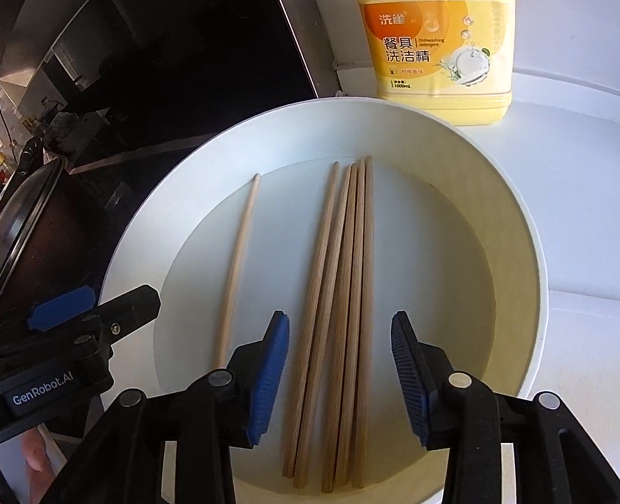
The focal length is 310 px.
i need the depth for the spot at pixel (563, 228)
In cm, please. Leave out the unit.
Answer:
17.9
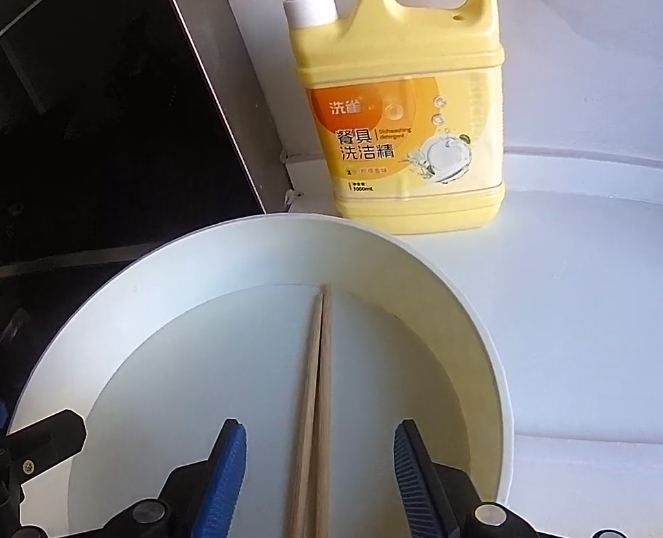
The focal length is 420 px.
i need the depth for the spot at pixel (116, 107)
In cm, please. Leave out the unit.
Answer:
30.6
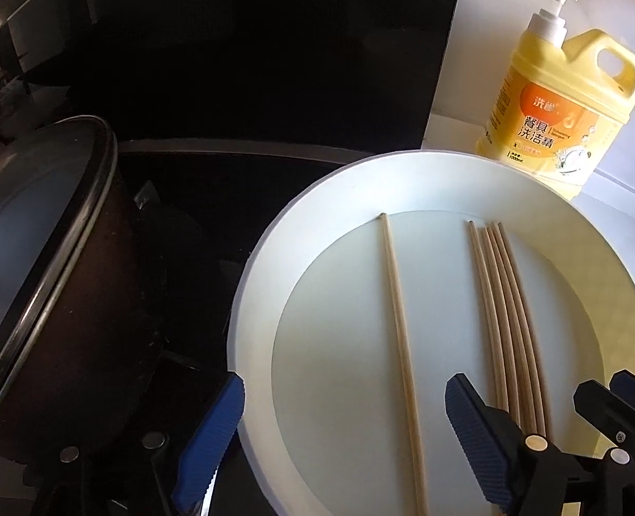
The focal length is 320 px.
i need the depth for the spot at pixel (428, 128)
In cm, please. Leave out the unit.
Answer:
35.1
